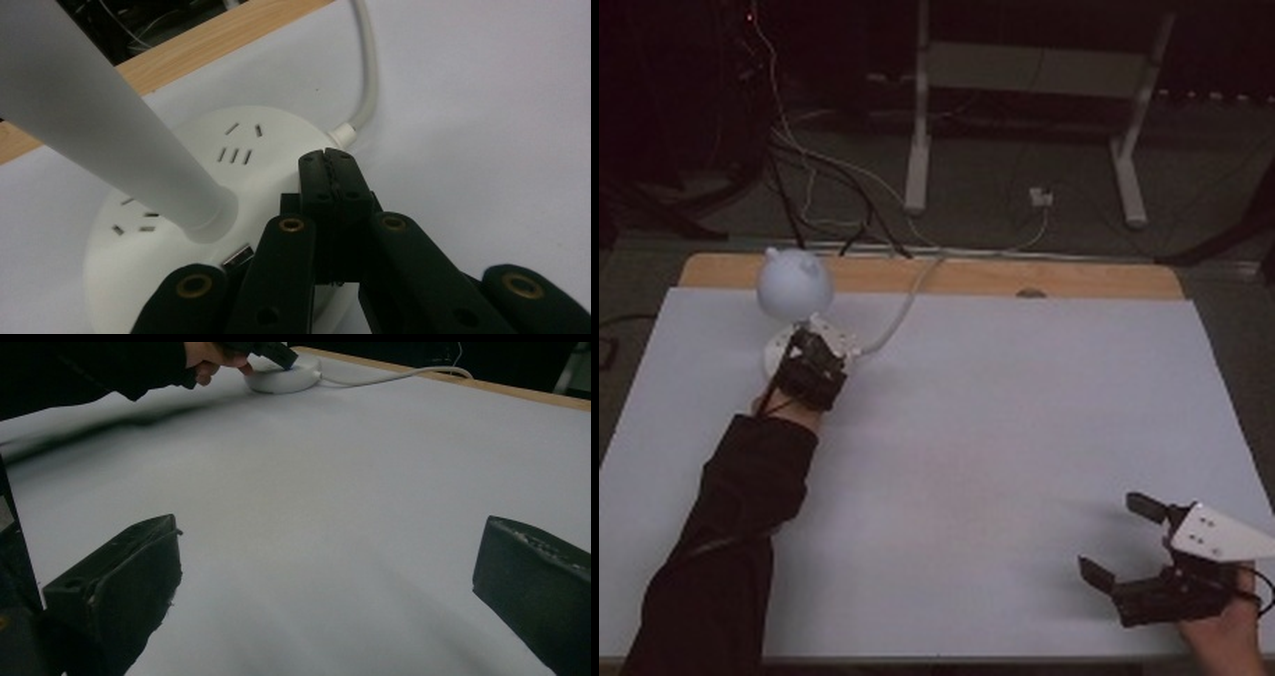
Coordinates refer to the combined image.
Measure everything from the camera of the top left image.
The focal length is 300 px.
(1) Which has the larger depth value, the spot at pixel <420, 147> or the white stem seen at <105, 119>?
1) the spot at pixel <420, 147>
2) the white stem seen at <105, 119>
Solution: 1) the spot at pixel <420, 147>
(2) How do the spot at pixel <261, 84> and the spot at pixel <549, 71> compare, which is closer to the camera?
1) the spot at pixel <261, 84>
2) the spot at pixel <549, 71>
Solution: 2) the spot at pixel <549, 71>
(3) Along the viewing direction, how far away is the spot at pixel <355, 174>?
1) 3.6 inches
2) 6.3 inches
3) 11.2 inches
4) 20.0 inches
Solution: 1) 3.6 inches
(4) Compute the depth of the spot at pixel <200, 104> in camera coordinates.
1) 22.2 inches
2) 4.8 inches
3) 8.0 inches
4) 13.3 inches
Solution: 3) 8.0 inches
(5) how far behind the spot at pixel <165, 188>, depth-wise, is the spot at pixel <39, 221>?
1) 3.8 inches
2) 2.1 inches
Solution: 1) 3.8 inches
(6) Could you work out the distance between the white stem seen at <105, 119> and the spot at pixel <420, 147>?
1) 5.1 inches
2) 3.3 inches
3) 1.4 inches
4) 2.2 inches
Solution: 1) 5.1 inches
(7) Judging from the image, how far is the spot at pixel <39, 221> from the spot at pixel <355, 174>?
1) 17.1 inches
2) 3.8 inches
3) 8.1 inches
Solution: 3) 8.1 inches
